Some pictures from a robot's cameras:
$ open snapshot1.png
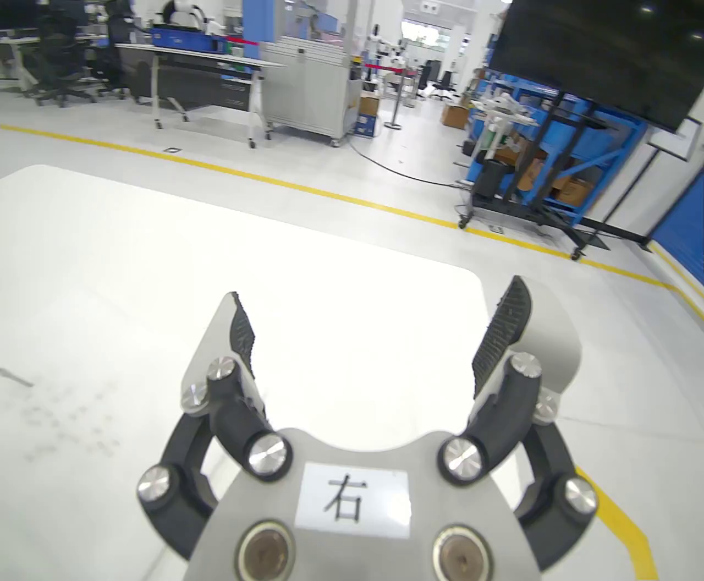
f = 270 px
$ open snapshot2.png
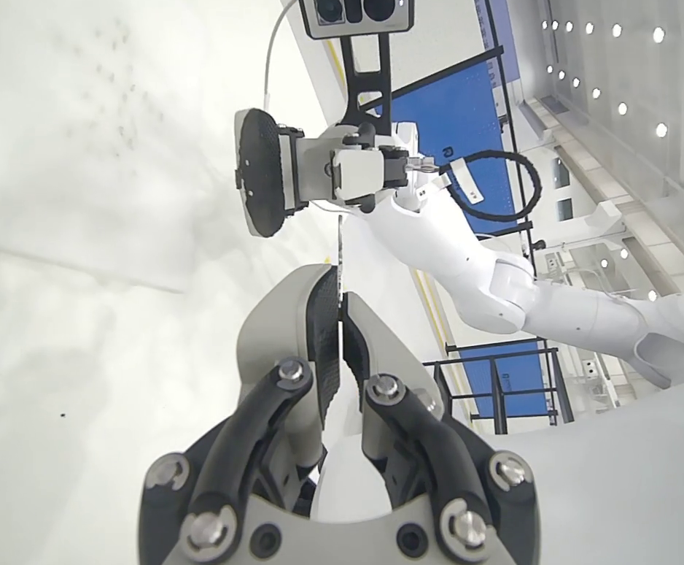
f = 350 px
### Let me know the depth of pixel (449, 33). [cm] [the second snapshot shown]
246 centimeters.

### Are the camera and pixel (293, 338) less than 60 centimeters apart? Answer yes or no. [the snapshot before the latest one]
Yes.

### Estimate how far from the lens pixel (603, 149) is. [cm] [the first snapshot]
188 centimeters.

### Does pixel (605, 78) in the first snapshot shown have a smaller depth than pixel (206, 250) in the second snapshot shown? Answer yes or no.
No.

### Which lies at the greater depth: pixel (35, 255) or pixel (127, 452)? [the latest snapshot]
Pixel (127, 452).

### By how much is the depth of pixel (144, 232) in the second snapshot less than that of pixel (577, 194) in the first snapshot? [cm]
184 centimeters.

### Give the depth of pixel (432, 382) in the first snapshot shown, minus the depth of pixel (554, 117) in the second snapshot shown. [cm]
-646 centimeters.

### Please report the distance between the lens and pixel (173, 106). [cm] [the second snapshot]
32 centimeters.

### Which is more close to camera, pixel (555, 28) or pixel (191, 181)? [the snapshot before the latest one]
Pixel (555, 28).

